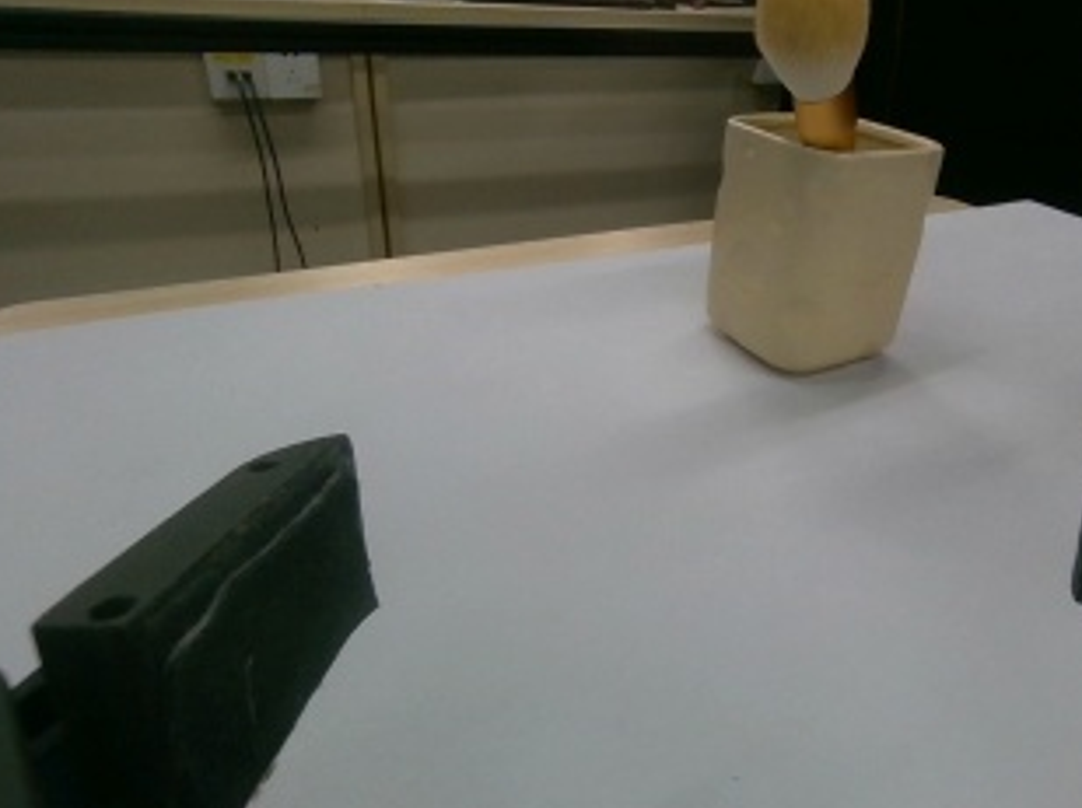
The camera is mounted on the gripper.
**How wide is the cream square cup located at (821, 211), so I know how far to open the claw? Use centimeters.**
9.5

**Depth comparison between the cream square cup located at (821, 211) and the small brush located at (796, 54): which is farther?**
cream square cup

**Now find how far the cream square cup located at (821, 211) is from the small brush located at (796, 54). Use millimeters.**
68

